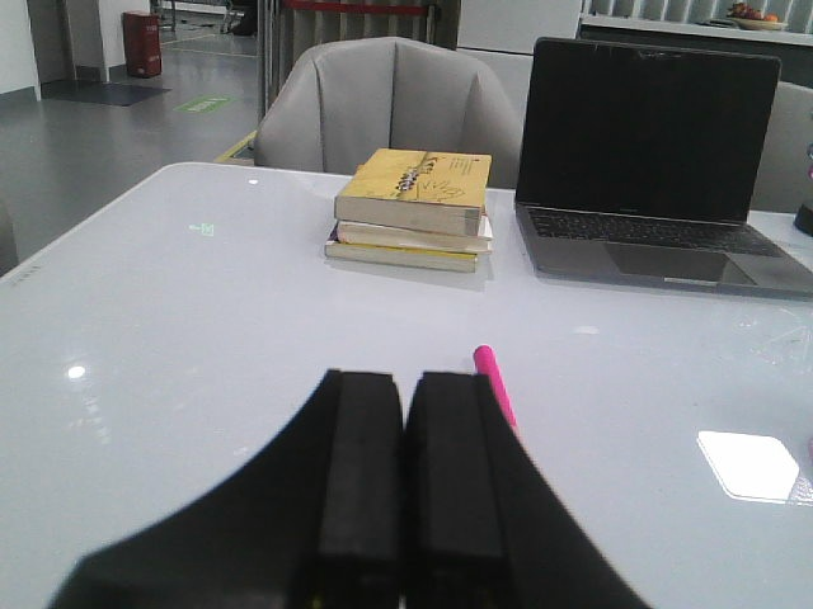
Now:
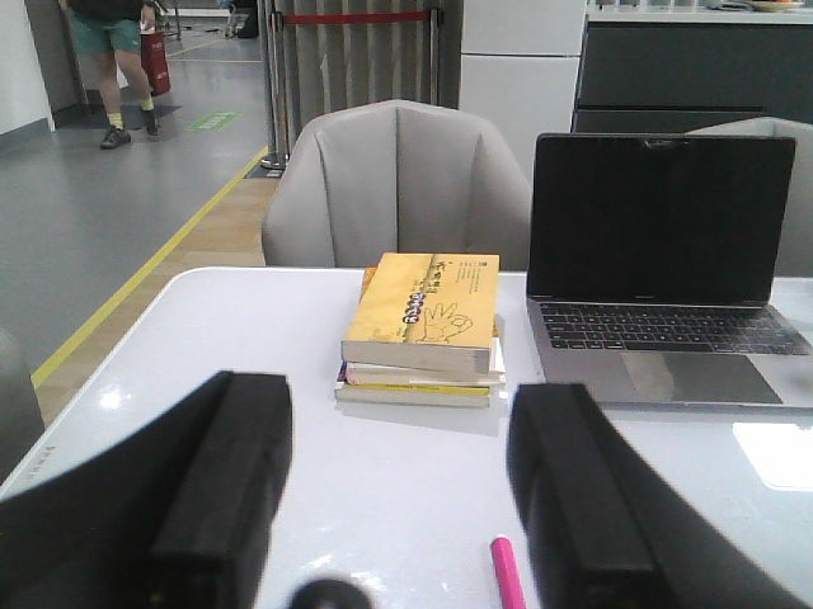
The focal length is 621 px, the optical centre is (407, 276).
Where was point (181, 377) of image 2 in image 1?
[170, 232]
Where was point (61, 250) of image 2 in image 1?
[40, 207]
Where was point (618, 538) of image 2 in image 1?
on the gripper
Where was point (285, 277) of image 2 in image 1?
[277, 175]
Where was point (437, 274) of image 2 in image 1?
[430, 163]
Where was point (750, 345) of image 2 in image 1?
[727, 247]
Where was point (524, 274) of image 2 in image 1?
[513, 190]
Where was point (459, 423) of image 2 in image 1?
[445, 281]
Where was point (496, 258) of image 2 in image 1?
[488, 157]
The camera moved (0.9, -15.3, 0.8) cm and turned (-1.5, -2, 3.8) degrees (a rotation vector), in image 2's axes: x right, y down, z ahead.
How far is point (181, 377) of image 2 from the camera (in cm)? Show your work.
In image 1: (170, 232)
Lens distortion: small
Without the rotation = (170, 232) rotated by (1.5, 2, -3.8) degrees = (191, 231)
Shift in y = 231 − 377 = -146 px
Pixels from centre = 231 − 276 = -45 px
Depth = (focal length × move down − pixels from centre × move ahead) / shift = (621 × (-15.3) − (-45) × 0.8) / (-146) = (-9501.3 − (-36)) / (-146) = -9465.3 / (-146) = 64.8 cm
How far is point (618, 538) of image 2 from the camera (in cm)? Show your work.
In image 1: it moves with the camera, so can't triangulate
Estimated depth ≈ 7.4 cm
